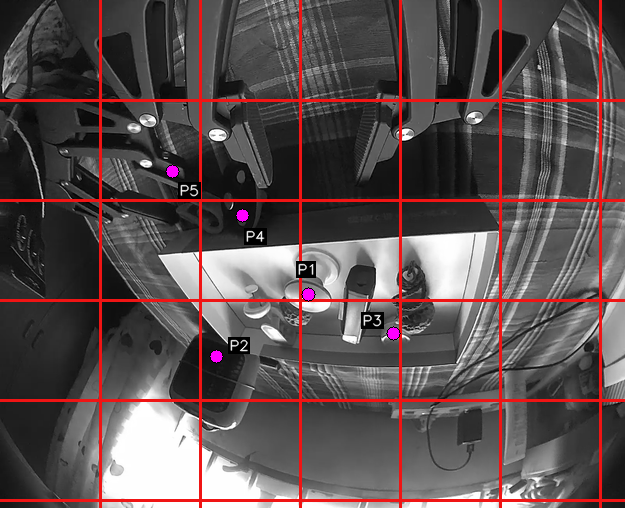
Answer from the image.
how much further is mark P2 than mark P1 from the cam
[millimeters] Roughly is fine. 135mm
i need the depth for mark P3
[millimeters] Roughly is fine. 185mm
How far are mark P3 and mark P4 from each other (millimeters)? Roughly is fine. 151mm
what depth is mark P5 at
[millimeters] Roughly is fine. 127mm
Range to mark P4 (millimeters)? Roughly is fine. 146mm
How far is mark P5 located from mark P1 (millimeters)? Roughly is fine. 119mm
